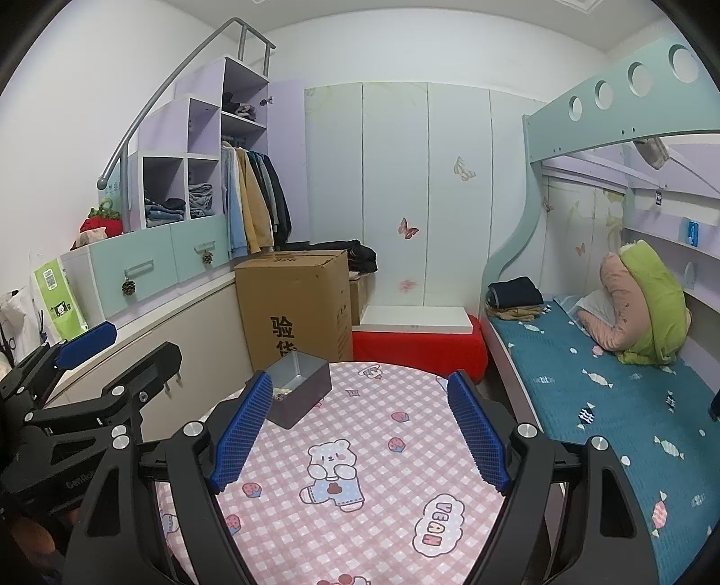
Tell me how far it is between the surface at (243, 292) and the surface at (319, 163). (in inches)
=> 37.8 inches
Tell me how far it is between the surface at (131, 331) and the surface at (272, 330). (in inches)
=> 25.0 inches
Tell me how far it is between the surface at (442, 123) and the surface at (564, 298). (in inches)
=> 54.2 inches
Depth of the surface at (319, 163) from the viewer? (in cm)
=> 157.2 centimeters
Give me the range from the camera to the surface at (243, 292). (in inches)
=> 45.1 inches
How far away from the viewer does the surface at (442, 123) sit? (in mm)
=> 1374 millimeters
